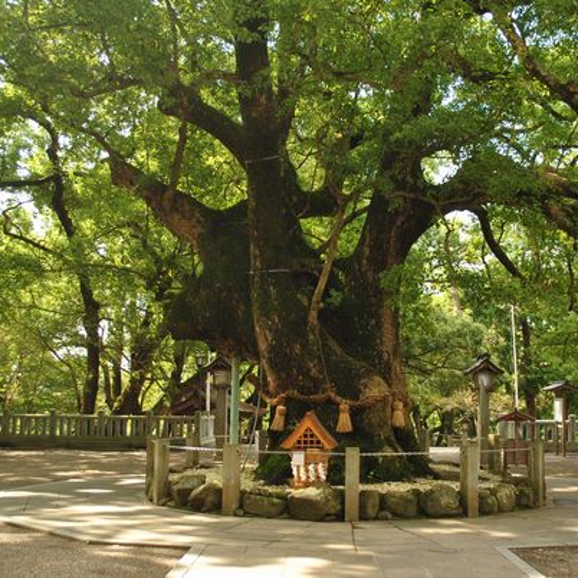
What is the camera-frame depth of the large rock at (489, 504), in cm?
1060.2
